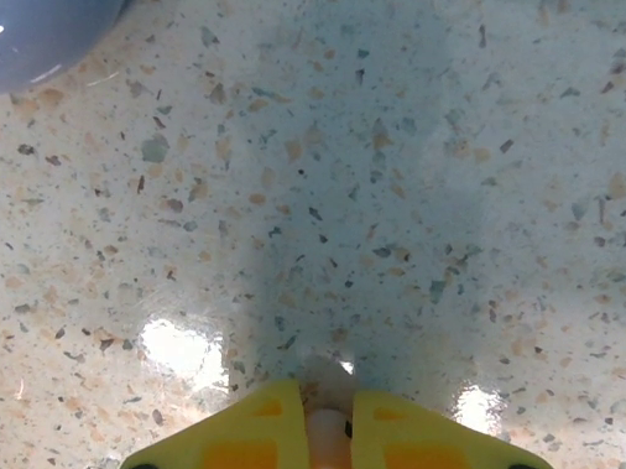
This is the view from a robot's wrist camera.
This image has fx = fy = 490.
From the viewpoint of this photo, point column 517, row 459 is 0.063 metres away.
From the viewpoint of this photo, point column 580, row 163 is 0.078 metres away.
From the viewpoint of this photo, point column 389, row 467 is 0.067 metres away.
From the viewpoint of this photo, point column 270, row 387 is 0.089 metres away.
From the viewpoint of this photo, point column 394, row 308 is 0.088 metres away.
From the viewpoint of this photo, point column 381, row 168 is 0.080 metres away.
